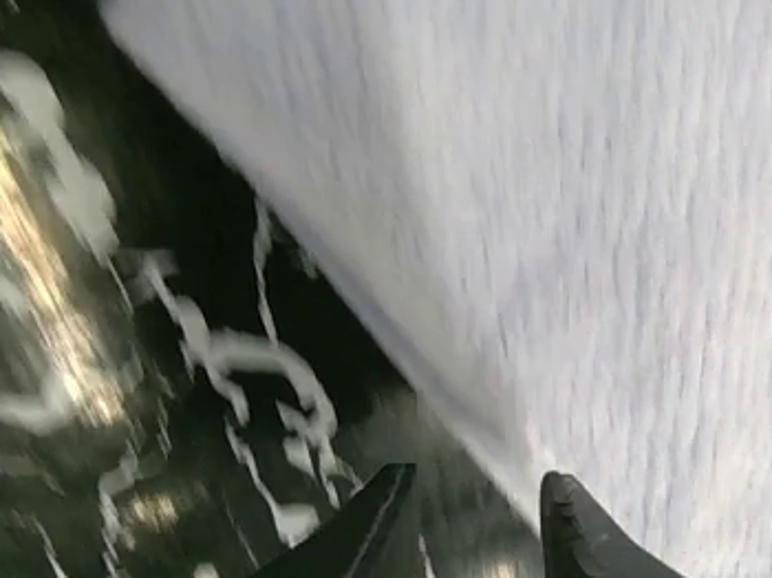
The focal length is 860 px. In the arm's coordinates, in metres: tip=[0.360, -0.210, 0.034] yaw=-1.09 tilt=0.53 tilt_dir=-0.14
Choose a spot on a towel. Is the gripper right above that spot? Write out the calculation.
Towel: at (744, 177)
Spot straight below the gripper: (442, 433)
Gap right in the picture ≈ 0.061 m
Gap up in the picture ≈ 0.047 m
Picture right, in the arm's axes = (cos(yaw), sin(yaw)) = (cos(-1.09), sin(-1.09)) = (0.462, -0.887)
Picture up, in the arm's axes = (-sin(yaw), cos(yaw)) = (0.887, 0.462)
Move = gap right · picture right + gap up · picture up = 0.061 · (0.462, -0.887) + 0.047 · (0.887, 0.462) = (0.070, -0.032) m
Target = tip + move = (0.360, -0.210) + (0.070, -0.032) = (0.430, -0.242) m
Distance to move = √(0.070² + (-0.032)²) = 0.077 m
Lined up (within 0.02 m)? 0.077 ≥ 0.02, so no
